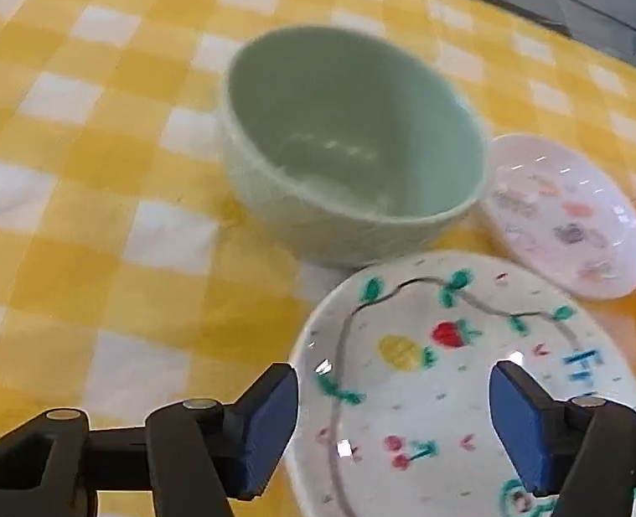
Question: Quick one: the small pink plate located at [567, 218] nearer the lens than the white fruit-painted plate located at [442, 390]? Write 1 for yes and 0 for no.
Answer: 0

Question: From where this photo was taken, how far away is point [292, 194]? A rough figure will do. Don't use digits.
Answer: one hundred eighty-three millimetres

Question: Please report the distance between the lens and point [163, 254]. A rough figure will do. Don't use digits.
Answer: two hundred twenty millimetres

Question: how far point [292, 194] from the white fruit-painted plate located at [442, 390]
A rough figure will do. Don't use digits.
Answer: eighty-seven millimetres

